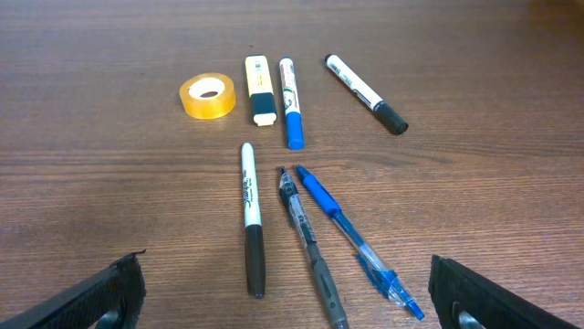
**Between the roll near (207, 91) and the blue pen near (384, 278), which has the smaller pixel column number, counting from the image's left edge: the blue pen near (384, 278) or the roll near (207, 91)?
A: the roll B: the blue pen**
A: the roll

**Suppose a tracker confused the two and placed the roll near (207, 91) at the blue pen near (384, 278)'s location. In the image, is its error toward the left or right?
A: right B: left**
A: right

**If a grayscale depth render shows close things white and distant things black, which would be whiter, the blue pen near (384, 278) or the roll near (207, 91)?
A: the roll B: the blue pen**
B: the blue pen

